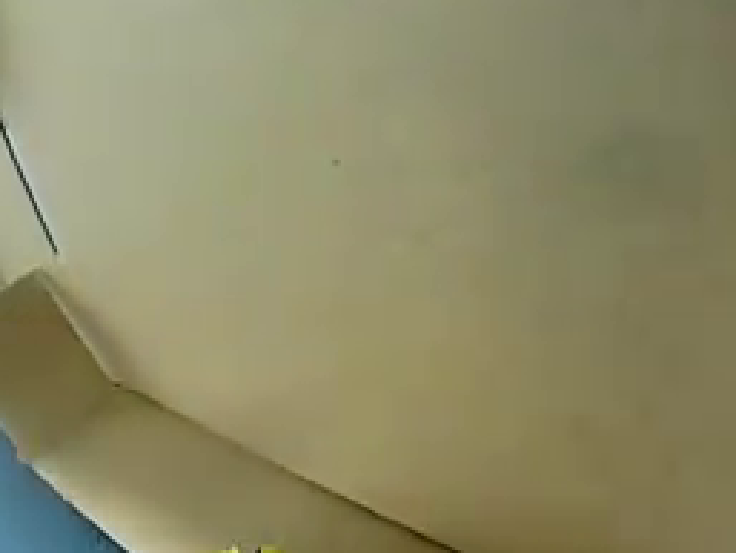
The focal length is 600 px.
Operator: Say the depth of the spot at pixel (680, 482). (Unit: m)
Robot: It's 0.074m away.
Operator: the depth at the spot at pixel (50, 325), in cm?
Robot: I'd estimate 15.4cm.
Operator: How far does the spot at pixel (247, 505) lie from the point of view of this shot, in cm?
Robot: Roughly 12.3cm.
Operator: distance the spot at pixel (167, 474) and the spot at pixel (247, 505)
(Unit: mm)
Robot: That's roughly 23mm.
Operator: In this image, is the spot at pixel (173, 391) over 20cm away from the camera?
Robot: Nope
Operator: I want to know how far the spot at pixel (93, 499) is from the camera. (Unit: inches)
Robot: It's about 4.9in away.
